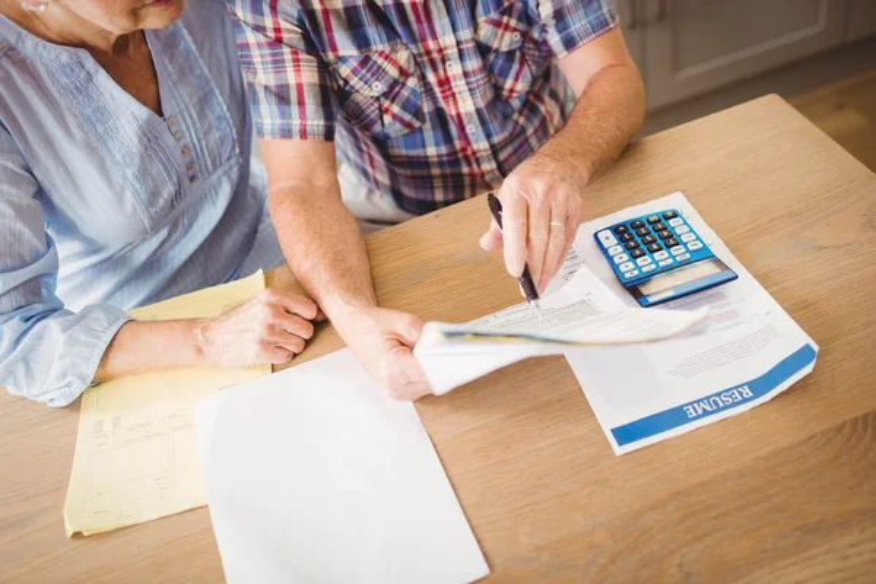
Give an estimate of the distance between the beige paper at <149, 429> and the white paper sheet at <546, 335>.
Approximately 388 millimetres.
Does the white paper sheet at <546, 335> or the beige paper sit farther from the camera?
It would be the beige paper.
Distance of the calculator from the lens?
Estimated at 1019 millimetres.
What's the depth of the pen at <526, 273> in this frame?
Somewhere near 1006 millimetres.
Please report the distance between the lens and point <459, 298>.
Somewhere near 1056 millimetres.
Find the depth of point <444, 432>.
That's 960 millimetres.
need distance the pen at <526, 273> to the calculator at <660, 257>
Around 123 millimetres.
